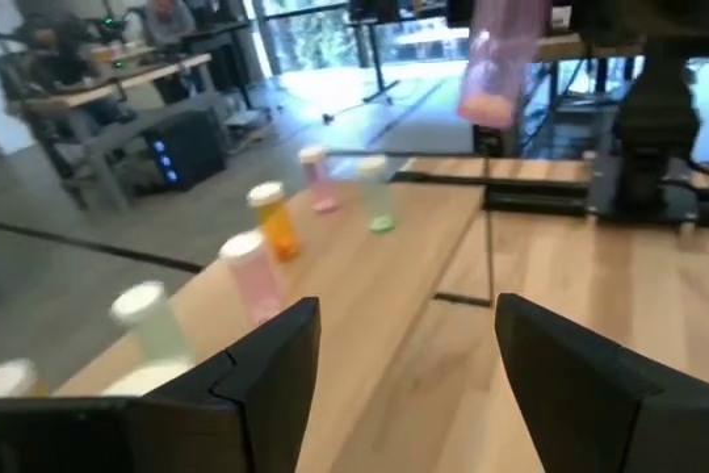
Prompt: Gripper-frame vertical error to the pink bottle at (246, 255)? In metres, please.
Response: 0.04 m down

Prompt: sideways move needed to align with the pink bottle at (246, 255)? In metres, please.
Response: 0.09 m to the left

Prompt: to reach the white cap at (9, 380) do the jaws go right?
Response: no

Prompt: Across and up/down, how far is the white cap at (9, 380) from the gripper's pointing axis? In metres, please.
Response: 0.18 m to the left, then 0.07 m down

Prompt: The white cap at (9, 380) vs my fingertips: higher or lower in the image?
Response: lower

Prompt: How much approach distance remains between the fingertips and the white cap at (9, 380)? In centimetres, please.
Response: about 6 cm

